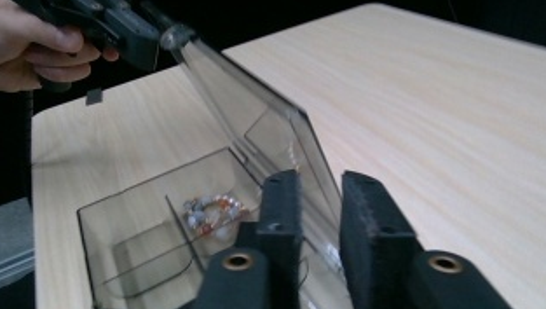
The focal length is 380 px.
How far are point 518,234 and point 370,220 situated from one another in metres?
0.24

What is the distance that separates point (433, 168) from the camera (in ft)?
1.06

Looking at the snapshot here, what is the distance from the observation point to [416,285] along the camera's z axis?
0.06m

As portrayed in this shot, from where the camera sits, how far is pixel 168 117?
1.509 feet

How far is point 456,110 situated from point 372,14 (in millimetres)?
335

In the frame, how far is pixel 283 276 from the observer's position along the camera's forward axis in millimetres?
72

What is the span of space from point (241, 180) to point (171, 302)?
12.2cm

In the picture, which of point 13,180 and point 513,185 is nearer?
point 513,185

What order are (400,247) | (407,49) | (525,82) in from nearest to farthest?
(400,247)
(525,82)
(407,49)

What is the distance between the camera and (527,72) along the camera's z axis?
1.413ft

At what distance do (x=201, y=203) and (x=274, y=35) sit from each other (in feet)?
1.33

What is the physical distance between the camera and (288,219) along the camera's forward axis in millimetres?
76

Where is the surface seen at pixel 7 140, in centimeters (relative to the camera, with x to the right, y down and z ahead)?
(-71.8, -3.7, 104.2)

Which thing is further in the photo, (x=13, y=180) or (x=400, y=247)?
(x=13, y=180)

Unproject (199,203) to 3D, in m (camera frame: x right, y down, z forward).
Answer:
(-0.061, 0.041, 0.318)

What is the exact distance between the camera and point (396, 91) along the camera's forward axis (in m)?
0.43

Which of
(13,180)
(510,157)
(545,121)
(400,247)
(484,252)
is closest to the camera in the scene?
(400,247)

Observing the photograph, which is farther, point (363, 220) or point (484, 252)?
point (484, 252)

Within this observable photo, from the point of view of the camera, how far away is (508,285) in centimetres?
22.6

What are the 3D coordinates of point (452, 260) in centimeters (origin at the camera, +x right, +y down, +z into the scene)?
(3.1, 1.8, 6.4)

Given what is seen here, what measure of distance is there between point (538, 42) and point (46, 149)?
56.47 inches

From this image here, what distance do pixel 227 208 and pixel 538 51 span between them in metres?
0.43

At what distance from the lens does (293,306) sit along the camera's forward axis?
7.3cm
